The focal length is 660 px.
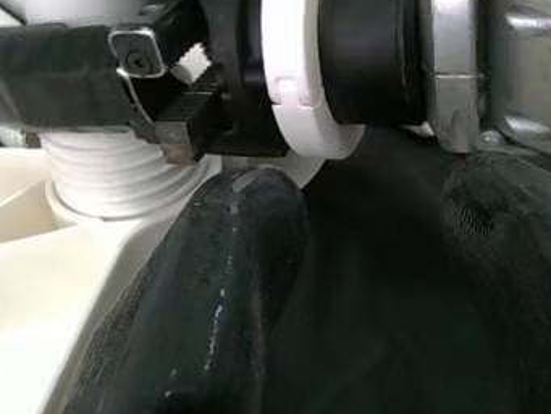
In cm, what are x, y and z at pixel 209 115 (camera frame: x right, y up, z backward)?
(-1.4, 2.0, -14.2)

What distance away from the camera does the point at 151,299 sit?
6.7 centimetres

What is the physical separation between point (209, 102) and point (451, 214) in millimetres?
64

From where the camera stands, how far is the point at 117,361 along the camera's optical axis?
2.50 inches

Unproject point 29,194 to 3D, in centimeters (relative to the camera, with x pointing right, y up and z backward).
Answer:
(-7.3, 0.4, -20.2)

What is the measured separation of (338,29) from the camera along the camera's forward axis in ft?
0.42

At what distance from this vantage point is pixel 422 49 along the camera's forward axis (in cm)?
13.0

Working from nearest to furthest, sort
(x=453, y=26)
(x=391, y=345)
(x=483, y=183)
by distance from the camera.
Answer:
(x=483, y=183) → (x=453, y=26) → (x=391, y=345)

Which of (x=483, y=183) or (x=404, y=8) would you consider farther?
(x=404, y=8)

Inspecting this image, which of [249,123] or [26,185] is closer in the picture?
[249,123]

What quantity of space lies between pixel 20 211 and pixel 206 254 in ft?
0.48

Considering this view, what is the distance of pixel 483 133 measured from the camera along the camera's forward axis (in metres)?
0.14

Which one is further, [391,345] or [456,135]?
[391,345]

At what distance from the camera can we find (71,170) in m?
0.18

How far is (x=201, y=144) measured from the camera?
0.466 ft

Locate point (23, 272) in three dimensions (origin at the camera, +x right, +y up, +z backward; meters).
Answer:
(-0.069, -0.018, -0.189)

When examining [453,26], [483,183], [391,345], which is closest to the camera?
[483,183]

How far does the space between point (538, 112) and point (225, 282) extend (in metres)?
0.09

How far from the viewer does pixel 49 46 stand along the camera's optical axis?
0.493ft

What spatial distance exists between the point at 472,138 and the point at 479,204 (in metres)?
0.06

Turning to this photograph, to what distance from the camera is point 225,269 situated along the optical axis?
0.07m

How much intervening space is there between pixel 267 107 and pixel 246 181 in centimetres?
5.4
